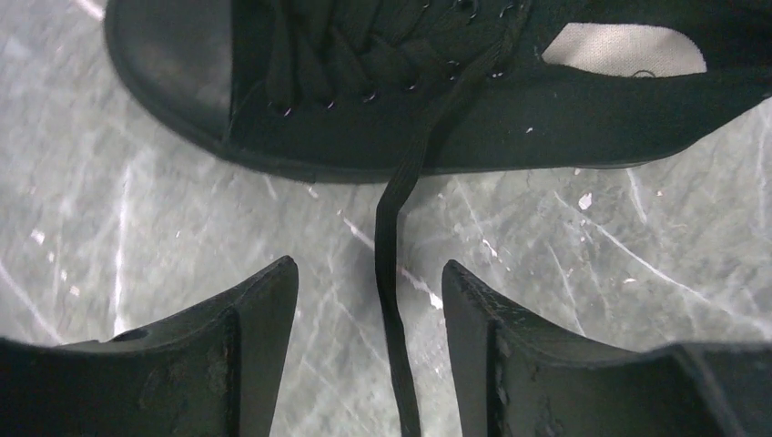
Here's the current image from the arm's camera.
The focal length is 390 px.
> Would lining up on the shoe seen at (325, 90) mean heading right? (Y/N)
N
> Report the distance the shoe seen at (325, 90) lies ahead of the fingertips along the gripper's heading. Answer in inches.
2 inches
